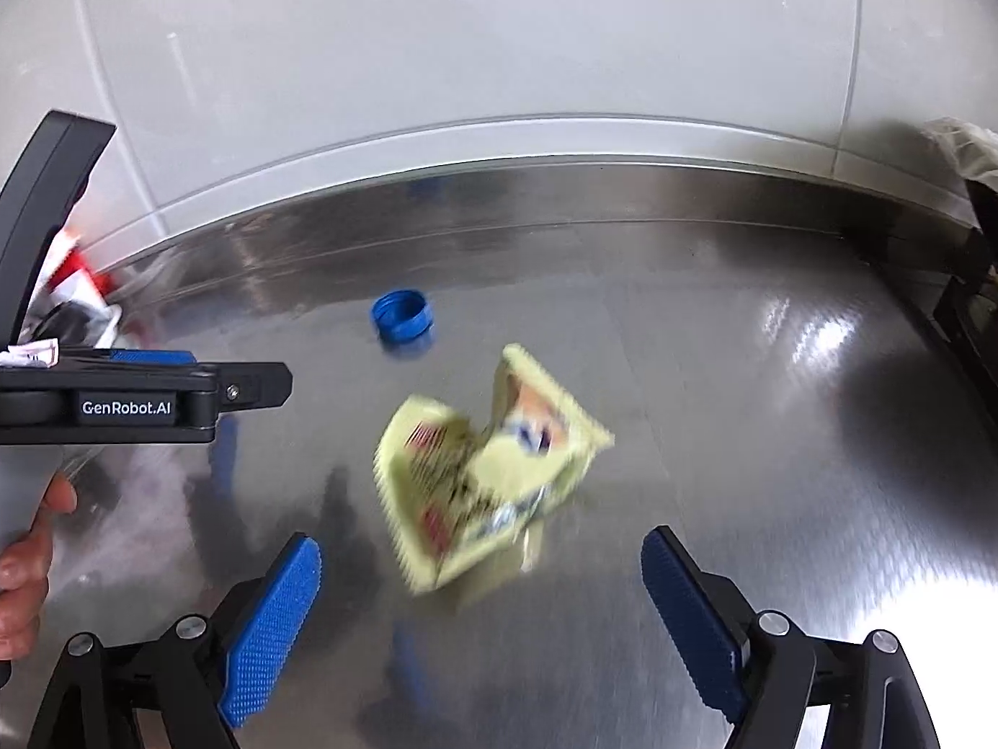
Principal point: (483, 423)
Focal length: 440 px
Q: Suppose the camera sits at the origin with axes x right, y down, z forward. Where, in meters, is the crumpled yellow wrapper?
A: 0.000, 0.016, 0.129
